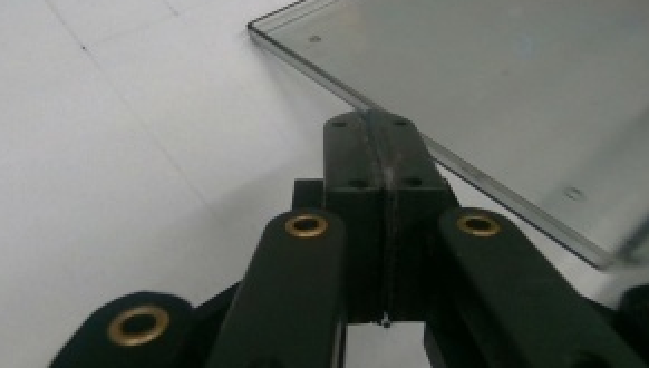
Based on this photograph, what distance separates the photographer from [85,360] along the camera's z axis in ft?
0.182

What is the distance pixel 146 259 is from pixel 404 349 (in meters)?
0.065

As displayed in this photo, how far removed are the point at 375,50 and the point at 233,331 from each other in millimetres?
127

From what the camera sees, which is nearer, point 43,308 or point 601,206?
point 43,308

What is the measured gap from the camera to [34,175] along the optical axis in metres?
0.124

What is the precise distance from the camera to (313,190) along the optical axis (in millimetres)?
96

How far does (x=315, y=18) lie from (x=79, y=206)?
0.096 metres

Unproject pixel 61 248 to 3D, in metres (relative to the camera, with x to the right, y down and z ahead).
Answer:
(-0.062, 0.015, 0.115)

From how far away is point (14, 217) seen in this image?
4.63 inches

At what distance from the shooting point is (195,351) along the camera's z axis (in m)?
0.062

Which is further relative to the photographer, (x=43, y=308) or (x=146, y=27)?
(x=146, y=27)

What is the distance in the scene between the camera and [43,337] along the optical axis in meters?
0.105

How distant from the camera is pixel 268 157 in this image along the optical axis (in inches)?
5.36

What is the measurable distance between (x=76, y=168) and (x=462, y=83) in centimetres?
12.0

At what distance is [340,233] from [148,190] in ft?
0.225

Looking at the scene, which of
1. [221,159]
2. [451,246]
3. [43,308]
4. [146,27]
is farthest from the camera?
[146,27]

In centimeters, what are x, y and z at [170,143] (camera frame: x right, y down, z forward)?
(-4.2, -1.1, 13.4)

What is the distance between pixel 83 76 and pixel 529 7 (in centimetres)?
16.2

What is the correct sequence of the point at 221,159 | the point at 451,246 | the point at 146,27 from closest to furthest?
the point at 451,246
the point at 221,159
the point at 146,27

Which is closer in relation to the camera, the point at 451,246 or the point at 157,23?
the point at 451,246

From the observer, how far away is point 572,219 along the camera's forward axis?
140mm

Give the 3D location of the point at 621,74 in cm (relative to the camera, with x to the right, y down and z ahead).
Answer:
(11.0, -4.1, 17.5)

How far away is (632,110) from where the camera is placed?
16.7 centimetres
